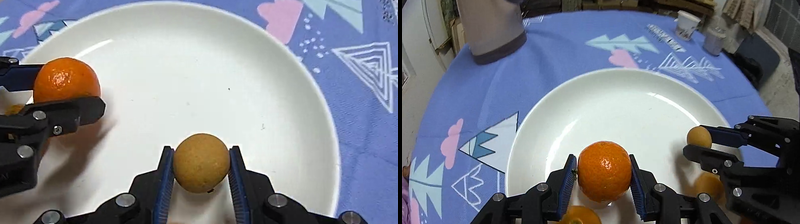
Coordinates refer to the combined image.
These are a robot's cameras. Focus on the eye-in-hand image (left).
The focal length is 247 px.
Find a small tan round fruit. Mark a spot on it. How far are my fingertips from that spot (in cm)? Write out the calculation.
Where the fingertips would meet: pixel (201, 161), depth ≈ 12.9 cm
Small tan round fruit: pixel (200, 167), depth ≈ 10.5 cm
Forward = object depth − fingertip depth = 10.5 − 12.9 = -2.4 cm
Right of the fingertips ≈ -0.1 cm
Down from the fingertips ≈ -0.4 cm
Distance = √(forward² + right² + down²) = √((-2.4)² + (-0.1)² + (-0.4)²) = 2.4 cm
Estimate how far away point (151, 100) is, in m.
0.184
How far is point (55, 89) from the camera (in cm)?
12.8
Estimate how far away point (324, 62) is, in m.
0.211
